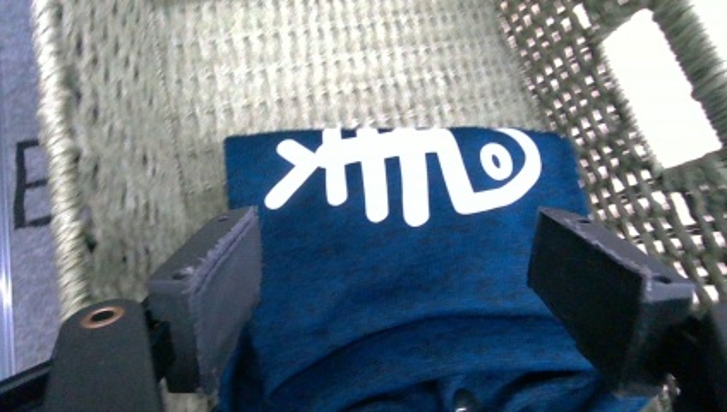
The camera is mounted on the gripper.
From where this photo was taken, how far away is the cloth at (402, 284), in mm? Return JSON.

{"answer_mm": 171}

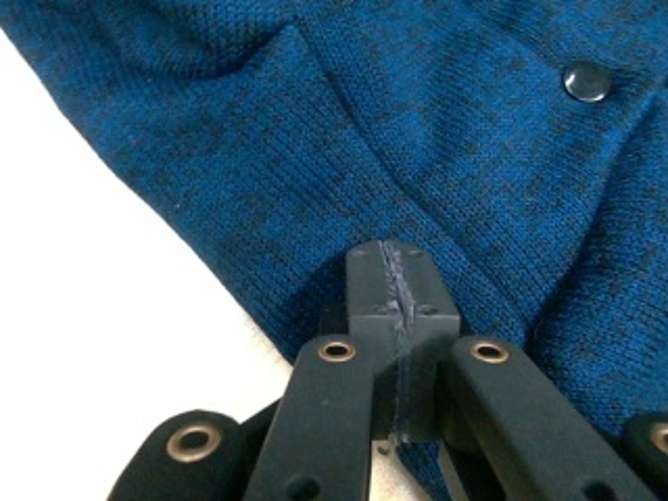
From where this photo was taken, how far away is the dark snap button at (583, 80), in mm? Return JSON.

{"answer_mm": 134}

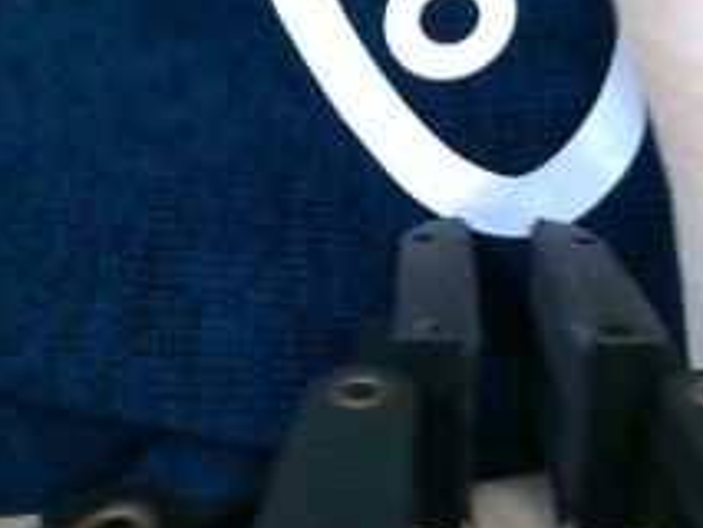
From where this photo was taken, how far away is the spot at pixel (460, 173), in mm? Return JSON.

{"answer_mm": 125}

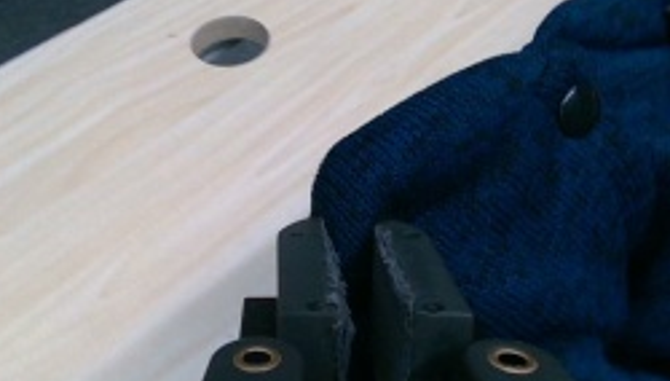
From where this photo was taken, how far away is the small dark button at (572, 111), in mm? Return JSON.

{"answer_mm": 130}

